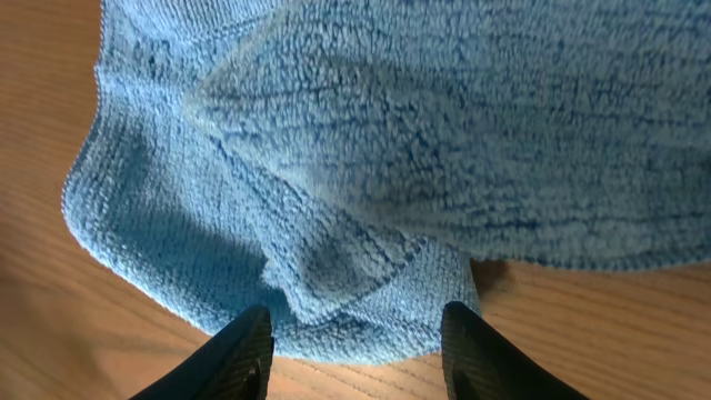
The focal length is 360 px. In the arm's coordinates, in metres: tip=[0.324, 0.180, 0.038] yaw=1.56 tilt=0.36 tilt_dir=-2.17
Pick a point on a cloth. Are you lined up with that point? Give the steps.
Cloth: pixel (339, 143)
Where the gripper would land: (378, 280)
Error right in the image ~ -0.012 m
Error up in the image ~ 0.046 m
Image right, in the arm's axes = (cos(yaw), sin(yaw)) = (cos(1.56), sin(1.56)) = (0.011, 1.000)
Image up, in the arm's axes = (-sin(yaw), cos(yaw)) = (-1.000, 0.011)
Move = error right * image right + error up * image up = -0.012 * (0.011, 1.000) + 0.046 * (-1.000, 0.011) = (-0.046, -0.011) m
New position = tip + move = (0.324, 0.180) + (-0.046, -0.011) = (0.278, 0.169) m
Length of the move = sqrt((-0.046)**2 + (-0.011)**2) = 0.047 m
Lined up (within 0.02 m)? 0.047 >= 0.02, so no
